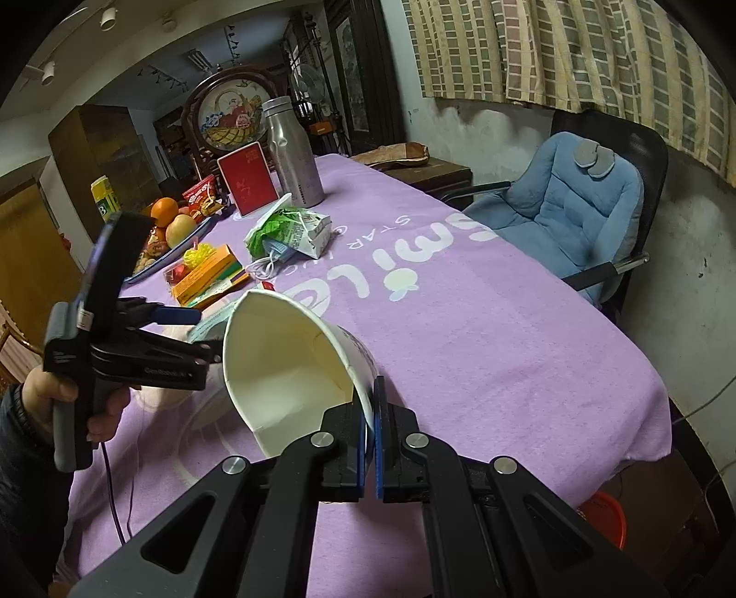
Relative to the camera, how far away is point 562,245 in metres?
0.63

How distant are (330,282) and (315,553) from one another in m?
0.24

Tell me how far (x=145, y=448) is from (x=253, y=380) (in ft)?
0.55

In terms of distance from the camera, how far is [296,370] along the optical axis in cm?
15.9

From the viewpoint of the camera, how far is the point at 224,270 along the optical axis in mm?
333

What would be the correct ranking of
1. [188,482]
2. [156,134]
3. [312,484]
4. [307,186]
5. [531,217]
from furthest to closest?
1. [156,134]
2. [531,217]
3. [307,186]
4. [188,482]
5. [312,484]

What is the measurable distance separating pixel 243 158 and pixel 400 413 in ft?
1.92

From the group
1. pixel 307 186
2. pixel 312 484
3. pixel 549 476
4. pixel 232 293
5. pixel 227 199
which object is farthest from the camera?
pixel 227 199

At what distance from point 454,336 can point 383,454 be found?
0.455 ft

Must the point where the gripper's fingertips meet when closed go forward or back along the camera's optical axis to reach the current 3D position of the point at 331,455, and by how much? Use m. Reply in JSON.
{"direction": "back", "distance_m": 0.054}

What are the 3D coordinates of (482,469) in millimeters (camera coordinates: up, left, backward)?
(-46, -33, -70)

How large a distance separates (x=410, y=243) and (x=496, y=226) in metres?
0.66

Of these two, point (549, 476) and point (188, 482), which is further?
point (188, 482)

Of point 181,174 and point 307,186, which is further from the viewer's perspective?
point 181,174

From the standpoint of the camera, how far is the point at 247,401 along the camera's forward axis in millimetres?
144

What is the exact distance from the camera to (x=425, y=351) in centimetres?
19.8

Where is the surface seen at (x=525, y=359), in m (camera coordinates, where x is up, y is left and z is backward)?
(-0.030, -0.104, -0.167)

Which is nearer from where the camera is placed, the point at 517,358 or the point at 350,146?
the point at 517,358

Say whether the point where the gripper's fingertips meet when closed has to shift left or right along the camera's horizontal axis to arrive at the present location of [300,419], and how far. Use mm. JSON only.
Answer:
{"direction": "left", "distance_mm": 39}

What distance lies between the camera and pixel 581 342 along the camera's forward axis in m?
0.16

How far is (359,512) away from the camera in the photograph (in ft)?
0.41

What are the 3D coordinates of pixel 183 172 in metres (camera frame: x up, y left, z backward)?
(2.200, 2.891, -3.322)

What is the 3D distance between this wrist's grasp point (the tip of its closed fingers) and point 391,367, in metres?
0.07

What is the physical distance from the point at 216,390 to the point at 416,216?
293 mm

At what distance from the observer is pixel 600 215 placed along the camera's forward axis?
1.546 feet

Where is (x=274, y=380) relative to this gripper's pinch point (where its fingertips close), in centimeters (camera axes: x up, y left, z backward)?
(-0.2, 5.6, -2.5)

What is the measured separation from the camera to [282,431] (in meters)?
0.14
